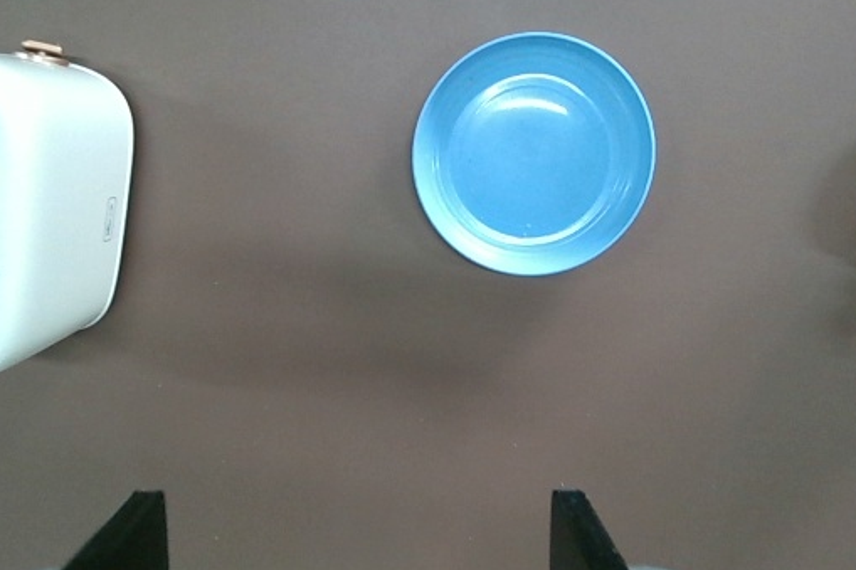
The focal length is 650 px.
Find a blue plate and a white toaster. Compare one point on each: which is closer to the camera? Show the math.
Blue plate: at (533, 148), depth ≈ 55.4 cm
White toaster: at (17, 140), depth ≈ 41.4 cm
Comparison: 41.4 < 55.4
Closer: white toaster
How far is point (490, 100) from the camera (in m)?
0.55
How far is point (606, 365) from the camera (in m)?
0.60
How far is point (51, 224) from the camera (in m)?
0.45
